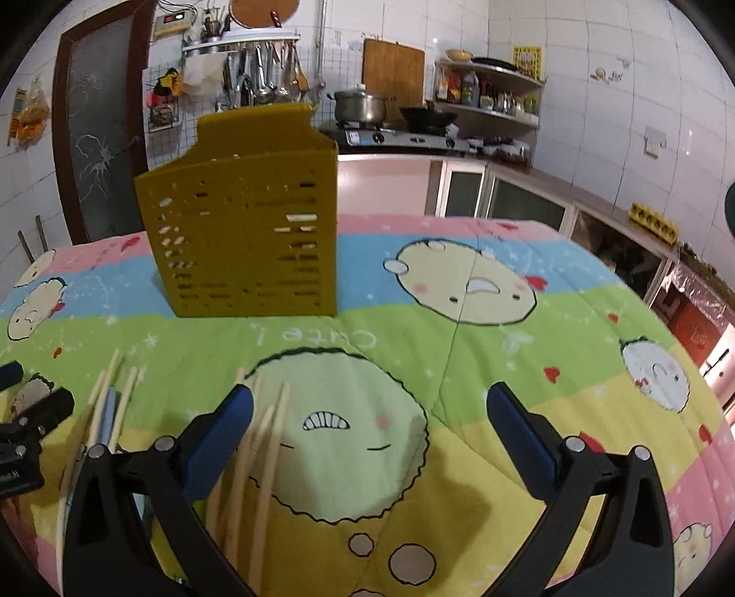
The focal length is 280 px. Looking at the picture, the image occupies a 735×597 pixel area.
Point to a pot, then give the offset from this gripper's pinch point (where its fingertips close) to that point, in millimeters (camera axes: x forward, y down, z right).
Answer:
(363,106), offset (912, -902, -22)

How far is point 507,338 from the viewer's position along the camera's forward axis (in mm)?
202

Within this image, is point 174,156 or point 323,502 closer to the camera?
point 323,502

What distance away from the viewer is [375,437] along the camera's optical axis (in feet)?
0.47

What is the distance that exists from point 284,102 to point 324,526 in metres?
1.56

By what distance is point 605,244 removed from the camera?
1.11 meters

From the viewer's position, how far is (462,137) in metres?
1.73

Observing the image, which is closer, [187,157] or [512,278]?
[187,157]

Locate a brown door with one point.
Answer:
(97, 138)

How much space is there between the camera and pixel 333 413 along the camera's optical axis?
15.4cm

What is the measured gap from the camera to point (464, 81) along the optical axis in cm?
137.8

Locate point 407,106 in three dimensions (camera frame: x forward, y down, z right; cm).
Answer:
(121.4, -101.4, 20.3)

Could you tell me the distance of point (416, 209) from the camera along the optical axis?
4.491ft

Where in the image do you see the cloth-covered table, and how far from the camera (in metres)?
[506, 368], 0.179 metres

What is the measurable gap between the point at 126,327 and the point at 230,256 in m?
0.14

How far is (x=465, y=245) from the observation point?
32.3 cm

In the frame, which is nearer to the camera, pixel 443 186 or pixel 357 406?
pixel 357 406

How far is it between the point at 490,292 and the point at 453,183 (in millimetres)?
1248

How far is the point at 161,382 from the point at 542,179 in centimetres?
151.9

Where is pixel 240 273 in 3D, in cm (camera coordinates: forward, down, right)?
(19.7, -2.1, -9.7)
